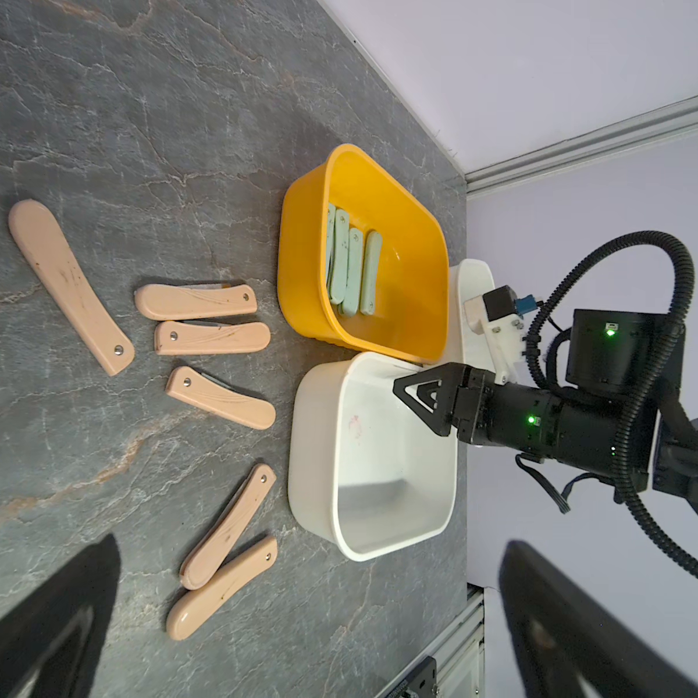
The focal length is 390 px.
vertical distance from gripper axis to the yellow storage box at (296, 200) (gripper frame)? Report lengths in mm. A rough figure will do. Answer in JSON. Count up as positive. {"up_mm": 38}
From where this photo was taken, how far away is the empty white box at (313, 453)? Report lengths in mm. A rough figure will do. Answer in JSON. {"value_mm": 328}
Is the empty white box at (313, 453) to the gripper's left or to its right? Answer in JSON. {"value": "right"}
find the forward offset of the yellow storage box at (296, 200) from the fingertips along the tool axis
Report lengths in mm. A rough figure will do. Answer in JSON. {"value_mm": 295}
